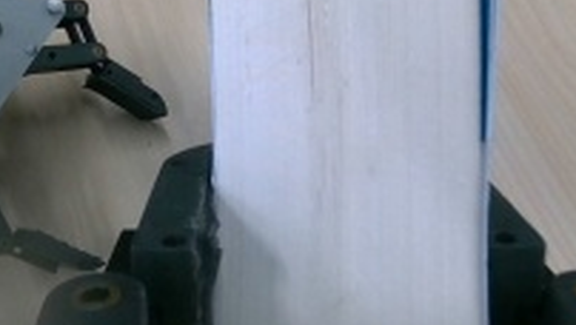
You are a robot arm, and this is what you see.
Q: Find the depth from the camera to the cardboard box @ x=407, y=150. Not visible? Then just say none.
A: none
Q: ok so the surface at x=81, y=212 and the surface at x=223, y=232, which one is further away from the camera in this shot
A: The surface at x=81, y=212.
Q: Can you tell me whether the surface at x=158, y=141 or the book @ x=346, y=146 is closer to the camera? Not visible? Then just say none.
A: The book @ x=346, y=146.
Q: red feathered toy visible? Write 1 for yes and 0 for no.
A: 0
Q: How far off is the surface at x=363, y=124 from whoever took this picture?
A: Around 0.079 metres.
